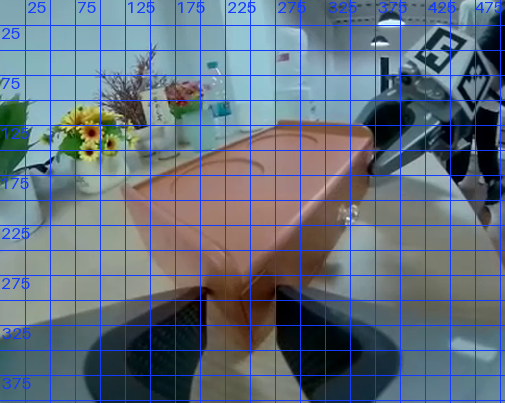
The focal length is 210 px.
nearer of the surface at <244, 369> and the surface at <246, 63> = the surface at <244, 369>
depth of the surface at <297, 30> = 124 cm
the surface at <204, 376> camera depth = 11 cm
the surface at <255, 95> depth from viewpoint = 114 cm
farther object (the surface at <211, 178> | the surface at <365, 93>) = the surface at <365, 93>
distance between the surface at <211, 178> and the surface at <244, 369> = 13 cm
